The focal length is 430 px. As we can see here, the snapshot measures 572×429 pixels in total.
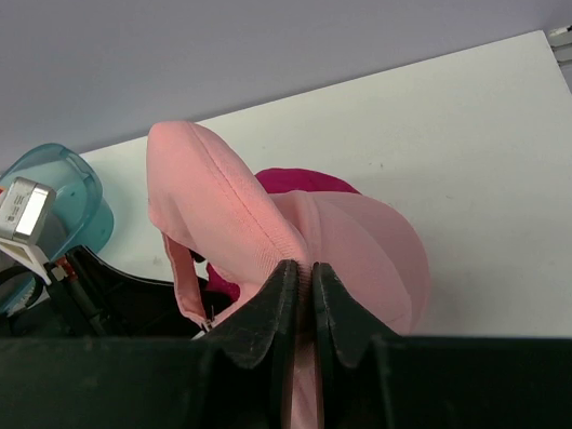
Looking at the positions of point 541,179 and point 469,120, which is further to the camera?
point 469,120

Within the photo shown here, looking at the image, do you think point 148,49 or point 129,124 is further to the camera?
point 129,124

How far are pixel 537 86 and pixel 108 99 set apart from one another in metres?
0.656

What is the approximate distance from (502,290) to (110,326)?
40.2cm

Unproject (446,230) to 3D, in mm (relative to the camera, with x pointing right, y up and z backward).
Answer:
(199, -20, -519)

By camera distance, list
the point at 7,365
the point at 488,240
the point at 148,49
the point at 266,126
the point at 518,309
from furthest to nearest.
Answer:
1. the point at 266,126
2. the point at 148,49
3. the point at 488,240
4. the point at 518,309
5. the point at 7,365

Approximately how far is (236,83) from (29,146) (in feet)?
1.450

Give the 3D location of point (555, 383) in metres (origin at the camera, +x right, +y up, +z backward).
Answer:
(0.020, -0.012, -0.030)

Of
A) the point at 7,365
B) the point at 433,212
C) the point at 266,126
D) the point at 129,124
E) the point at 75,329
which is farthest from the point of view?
the point at 129,124

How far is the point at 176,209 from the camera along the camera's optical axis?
20.6cm

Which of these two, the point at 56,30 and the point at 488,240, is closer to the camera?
the point at 488,240

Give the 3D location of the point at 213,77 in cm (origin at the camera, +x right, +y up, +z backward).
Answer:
(-11.3, 21.6, -67.2)

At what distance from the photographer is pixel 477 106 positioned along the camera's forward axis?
0.575 metres

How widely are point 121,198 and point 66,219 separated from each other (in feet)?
0.381

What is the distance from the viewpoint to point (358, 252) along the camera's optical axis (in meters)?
0.188

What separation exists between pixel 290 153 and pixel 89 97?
0.350 m

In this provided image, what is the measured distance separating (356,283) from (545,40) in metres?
0.592

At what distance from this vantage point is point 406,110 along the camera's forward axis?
614 millimetres

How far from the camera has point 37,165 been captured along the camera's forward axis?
769 mm

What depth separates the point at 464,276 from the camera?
1.603 feet

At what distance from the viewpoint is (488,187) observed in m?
0.522

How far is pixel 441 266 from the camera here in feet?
1.650

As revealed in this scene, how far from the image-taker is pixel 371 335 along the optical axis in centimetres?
8.0
